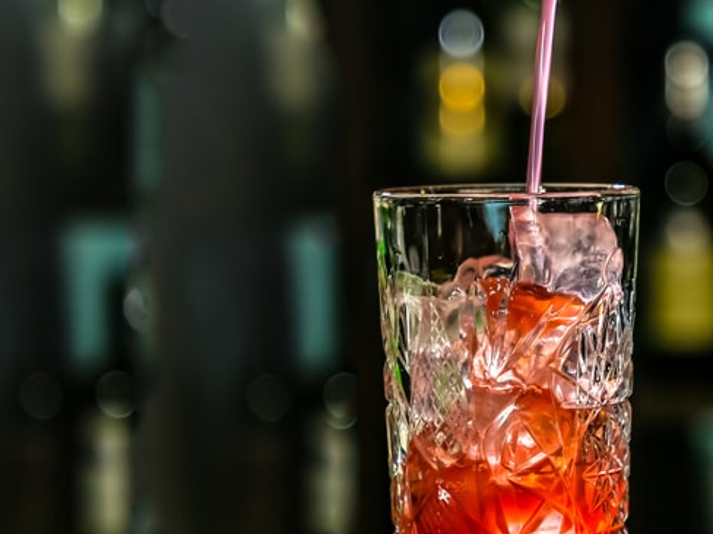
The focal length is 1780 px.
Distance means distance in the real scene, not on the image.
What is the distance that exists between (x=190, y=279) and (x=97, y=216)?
16 cm

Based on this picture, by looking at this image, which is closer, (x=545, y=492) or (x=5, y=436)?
(x=545, y=492)

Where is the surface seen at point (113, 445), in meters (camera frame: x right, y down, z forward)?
(-0.36, 0.26, 2.66)

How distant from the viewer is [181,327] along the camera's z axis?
2619 mm

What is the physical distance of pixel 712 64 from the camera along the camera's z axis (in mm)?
2470

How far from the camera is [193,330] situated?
262 centimetres

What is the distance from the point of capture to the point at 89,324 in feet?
9.04

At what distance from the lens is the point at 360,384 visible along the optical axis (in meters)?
2.50

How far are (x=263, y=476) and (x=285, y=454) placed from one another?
0.16 feet

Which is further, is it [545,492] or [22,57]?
[22,57]

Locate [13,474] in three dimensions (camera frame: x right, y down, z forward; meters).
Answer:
(-0.51, 0.31, 2.70)

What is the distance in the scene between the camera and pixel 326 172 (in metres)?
2.55

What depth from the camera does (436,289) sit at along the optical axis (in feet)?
2.74

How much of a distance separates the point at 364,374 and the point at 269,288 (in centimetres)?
22

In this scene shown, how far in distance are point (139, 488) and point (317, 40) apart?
707 millimetres

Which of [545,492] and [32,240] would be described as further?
[32,240]

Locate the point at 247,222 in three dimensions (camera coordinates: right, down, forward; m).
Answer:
(-0.16, -0.07, 2.62)

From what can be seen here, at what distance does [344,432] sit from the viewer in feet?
8.48

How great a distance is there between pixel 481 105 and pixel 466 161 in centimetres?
8

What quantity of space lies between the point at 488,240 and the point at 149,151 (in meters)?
1.84

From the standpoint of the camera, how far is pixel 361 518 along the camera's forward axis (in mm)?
2508
